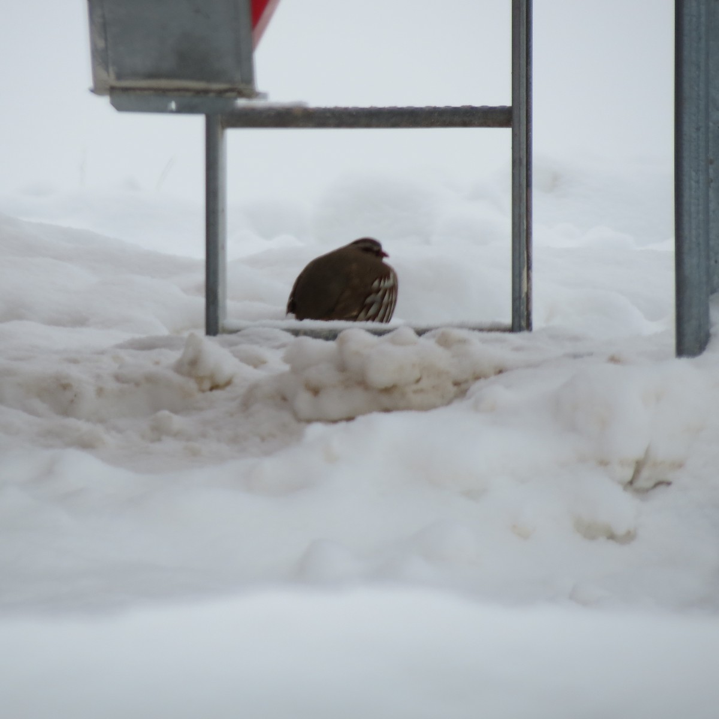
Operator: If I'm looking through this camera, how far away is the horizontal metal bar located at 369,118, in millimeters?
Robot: 2847 millimeters
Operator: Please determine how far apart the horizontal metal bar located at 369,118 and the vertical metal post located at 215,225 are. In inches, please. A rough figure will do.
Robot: 16 inches
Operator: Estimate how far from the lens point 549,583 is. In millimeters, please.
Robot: 1644 millimeters
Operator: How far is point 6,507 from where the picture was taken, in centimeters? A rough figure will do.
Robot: 172 centimeters
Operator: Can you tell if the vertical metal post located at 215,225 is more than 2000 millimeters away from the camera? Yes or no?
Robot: yes
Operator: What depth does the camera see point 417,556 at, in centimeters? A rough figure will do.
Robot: 166 centimeters
